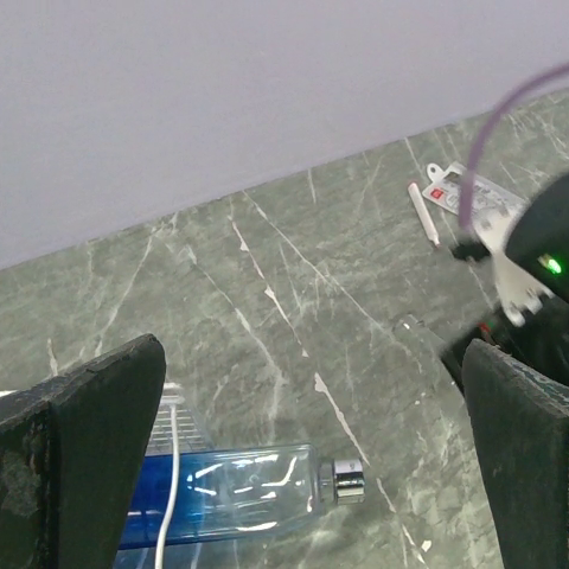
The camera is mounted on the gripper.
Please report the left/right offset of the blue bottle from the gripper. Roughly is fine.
left by 5 cm

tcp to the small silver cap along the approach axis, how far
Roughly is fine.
5 cm

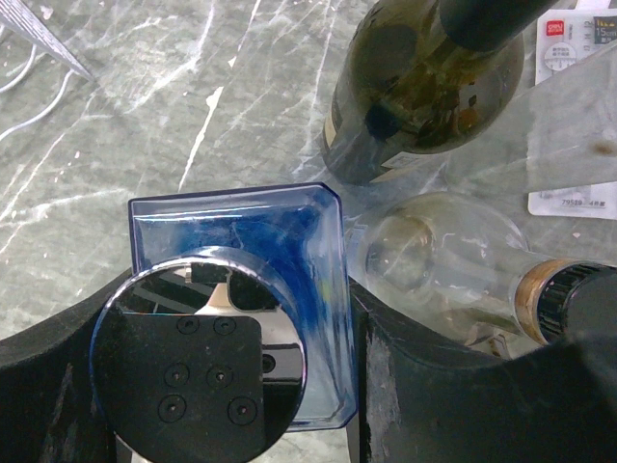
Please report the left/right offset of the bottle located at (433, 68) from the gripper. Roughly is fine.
right by 7 cm

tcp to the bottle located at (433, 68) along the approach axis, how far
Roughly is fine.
6 cm

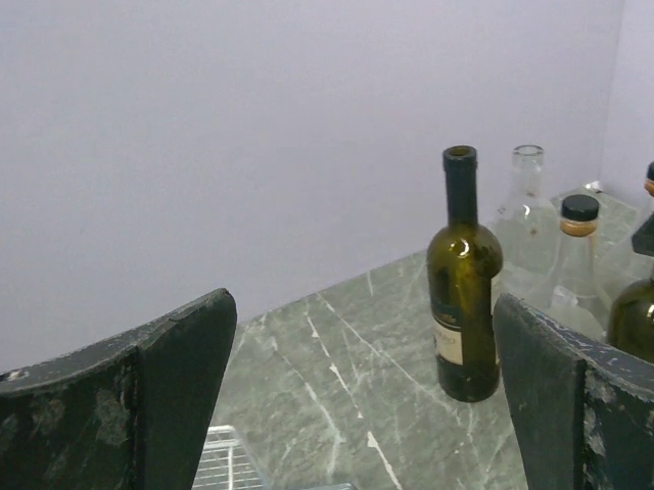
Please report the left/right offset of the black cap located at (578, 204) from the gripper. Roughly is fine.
right by 16 cm

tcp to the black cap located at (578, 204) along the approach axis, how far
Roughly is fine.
17 cm

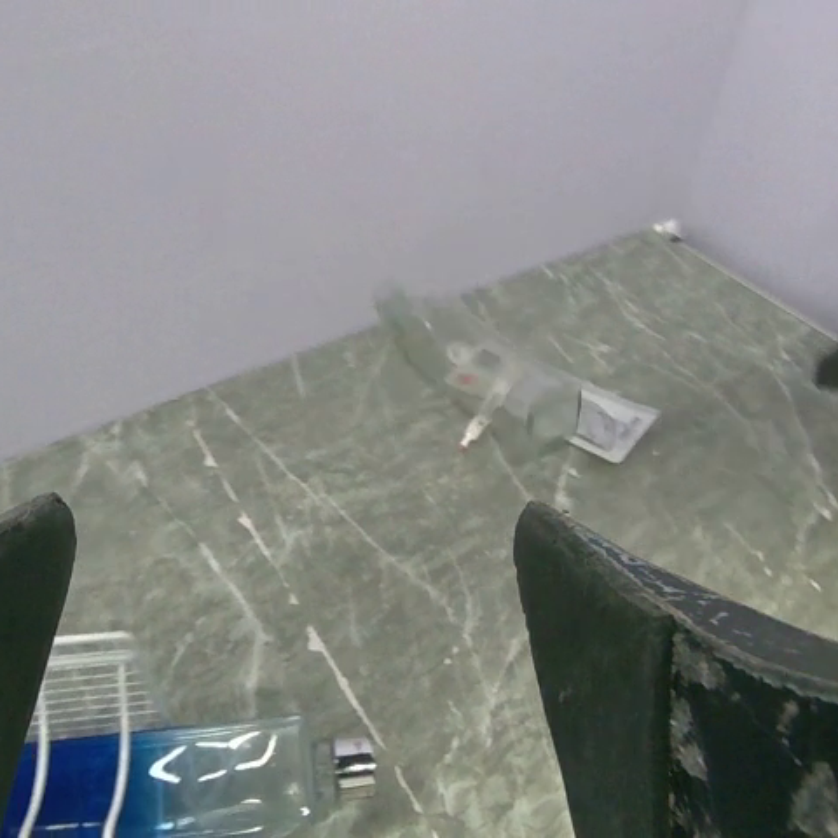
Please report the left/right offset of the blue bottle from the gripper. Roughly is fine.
left by 3 cm

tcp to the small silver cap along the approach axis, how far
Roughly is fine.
4 cm

